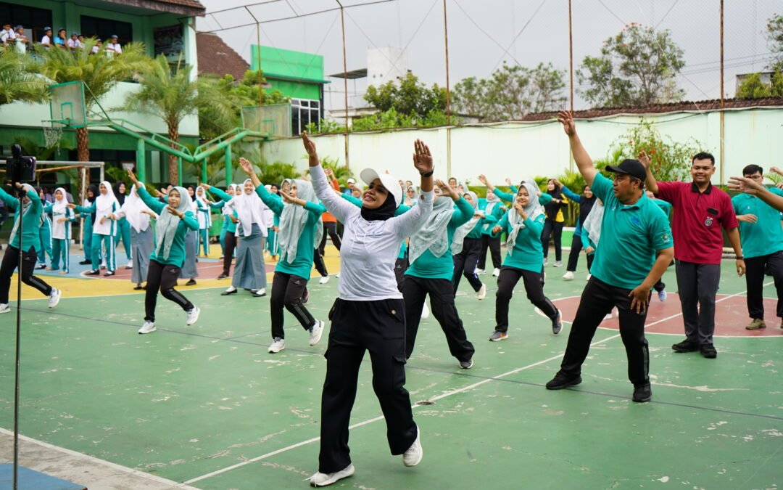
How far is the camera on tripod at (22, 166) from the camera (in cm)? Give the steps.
Opposite edges: (18, 144), (18, 182)
Actual size ≈ 24.3 cm
Apparent size = 182 - 144 = 38 px
Focal length ≈ 810 px
Depth = focal length · actual size / apparent size = 810 · 24.3 / 38 = 518.0 cm
